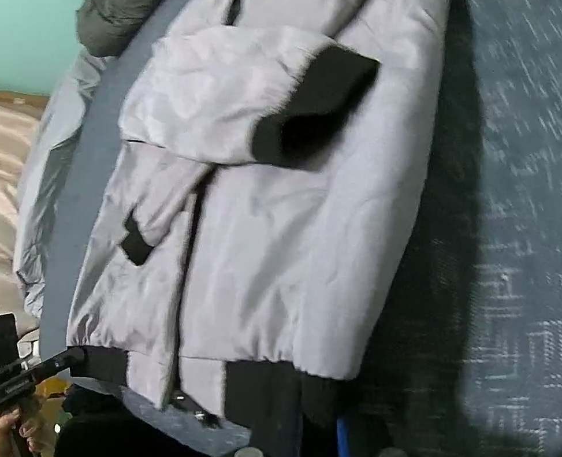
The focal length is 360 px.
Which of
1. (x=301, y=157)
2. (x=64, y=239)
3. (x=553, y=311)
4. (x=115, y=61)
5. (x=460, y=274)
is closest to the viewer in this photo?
(x=553, y=311)

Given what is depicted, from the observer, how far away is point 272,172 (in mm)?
219

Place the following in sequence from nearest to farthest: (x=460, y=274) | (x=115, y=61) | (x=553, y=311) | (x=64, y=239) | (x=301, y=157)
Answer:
(x=553, y=311)
(x=460, y=274)
(x=301, y=157)
(x=64, y=239)
(x=115, y=61)

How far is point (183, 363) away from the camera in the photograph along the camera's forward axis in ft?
0.80

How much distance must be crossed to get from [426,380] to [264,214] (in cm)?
12.7

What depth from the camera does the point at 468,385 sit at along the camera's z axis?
0.12 m

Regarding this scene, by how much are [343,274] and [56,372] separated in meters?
0.38

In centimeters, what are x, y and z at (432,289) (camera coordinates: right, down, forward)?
(6.5, 2.5, 14.2)

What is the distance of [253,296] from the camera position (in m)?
0.20

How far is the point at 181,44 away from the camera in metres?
0.43

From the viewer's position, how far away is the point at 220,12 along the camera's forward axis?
0.41 meters

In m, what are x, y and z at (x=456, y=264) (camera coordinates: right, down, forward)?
(0.073, 0.013, 0.137)

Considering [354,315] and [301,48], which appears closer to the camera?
[354,315]

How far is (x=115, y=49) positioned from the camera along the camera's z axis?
105.1 cm

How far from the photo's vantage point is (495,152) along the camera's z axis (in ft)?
0.45

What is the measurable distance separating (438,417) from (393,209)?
8.7 centimetres

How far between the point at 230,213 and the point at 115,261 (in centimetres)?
23.8

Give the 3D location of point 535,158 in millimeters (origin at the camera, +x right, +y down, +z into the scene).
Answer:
(106, -36, 123)

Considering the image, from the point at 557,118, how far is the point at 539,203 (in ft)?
0.15

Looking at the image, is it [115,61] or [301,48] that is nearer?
[301,48]

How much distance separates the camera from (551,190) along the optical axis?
4.49 inches

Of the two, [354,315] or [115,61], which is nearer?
[354,315]

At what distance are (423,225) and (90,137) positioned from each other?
3.594 ft
